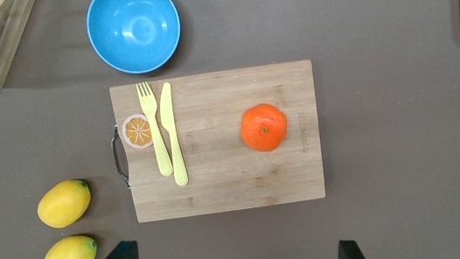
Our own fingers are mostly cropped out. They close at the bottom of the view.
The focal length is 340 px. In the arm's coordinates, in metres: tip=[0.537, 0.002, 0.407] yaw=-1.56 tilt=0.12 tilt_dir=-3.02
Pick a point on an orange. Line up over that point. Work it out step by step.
Orange: pixel (264, 122)
Where the gripper would land: (250, 113)
Error right in the picture ≈ 0.020 m
Error up in the picture ≈ -0.012 m
Picture right, in the arm's axes = (cos(yaw), sin(yaw)) = (cos(-1.56), sin(-1.56)) = (0.011, -1.000)
Picture up, in the arm's axes = (-sin(yaw), cos(yaw)) = (1.000, 0.011)
Move = error right * picture right + error up * picture up = 0.020 * (0.011, -1.000) + (-0.012) * (1.000, 0.011) = (-0.012, -0.020) m
Target = tip + move = (0.537, 0.002) + (-0.012, -0.020) = (0.525, -0.018) m
Length of the move = sqrt((-0.012)^2 + (-0.020)^2) = 0.023 m
Lined up before moving (within 0.02 m)? 0.023 >= 0.02, so no
